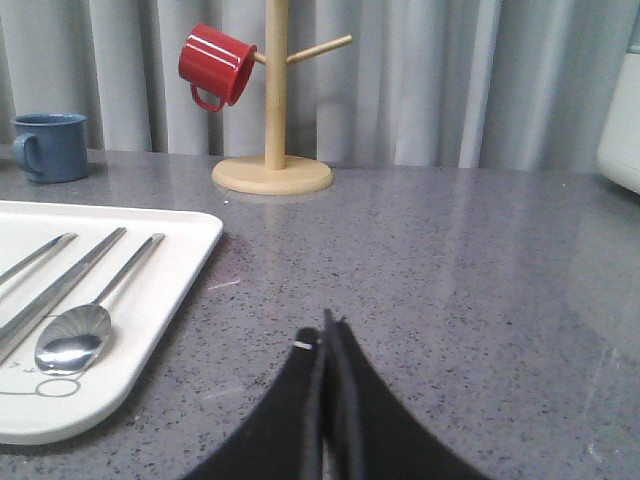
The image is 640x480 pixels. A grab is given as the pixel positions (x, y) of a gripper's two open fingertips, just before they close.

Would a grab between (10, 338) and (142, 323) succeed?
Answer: Yes

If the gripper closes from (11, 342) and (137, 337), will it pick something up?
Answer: Yes

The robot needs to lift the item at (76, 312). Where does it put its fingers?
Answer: [[21, 334], [137, 334]]

